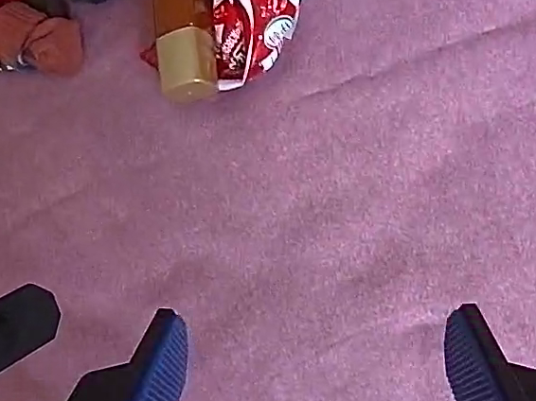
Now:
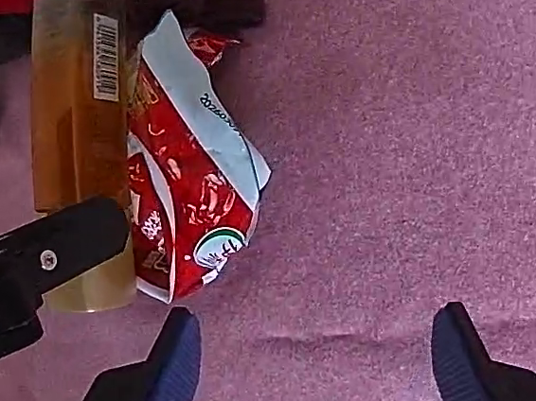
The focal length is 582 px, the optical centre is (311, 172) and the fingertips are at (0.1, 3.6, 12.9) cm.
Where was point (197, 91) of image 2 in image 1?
out of view
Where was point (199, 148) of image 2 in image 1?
out of view
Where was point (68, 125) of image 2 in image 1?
out of view
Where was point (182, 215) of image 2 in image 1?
[257, 12]
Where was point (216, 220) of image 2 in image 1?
[277, 13]
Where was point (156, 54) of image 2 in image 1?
out of view
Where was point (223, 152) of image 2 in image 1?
out of view
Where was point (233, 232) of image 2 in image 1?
[288, 18]
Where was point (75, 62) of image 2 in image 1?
out of view
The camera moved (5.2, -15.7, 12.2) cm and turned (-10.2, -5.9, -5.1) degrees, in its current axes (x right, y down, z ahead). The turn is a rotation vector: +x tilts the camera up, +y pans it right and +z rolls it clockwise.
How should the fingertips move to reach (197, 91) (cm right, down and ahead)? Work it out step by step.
In image 1: out of view, so can't triangulate
Depth by eye: about 16.9 cm
Right of the camera = (x - centre x) * depth / focal length = (197 - 311) * 16.9 / 582 = -3.3 cm
Down from the camera = (y - centre y) * depth / focal length = (91 - 172) * 16.9 / 582 = -2.4 cm
From the fingertips = (right, down, depth) - fingertips = (-3.3, -2.4, 16.9) - (0.1, 3.6, 12.9) = (-3.4, -6.0, 4.0) cm
Between the fingers? no
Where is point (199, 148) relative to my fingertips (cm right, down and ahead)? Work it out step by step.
In image 1: out of view, so can't triangulate
Depth by eye: about 17.0 cm
Right of the camera = (x - centre x) * depth / focal length = (199 - 311) * 17.0 / 582 = -3.3 cm
Down from the camera = (y - centre y) * depth / focal length = (148 - 172) * 17.0 / 582 = -0.7 cm
From the fingertips = (right, down, depth) - fingertips = (-3.3, -0.7, 17.0) - (0.1, 3.6, 12.9) = (-3.4, -4.3, 4.1) cm
Between the fingers? no
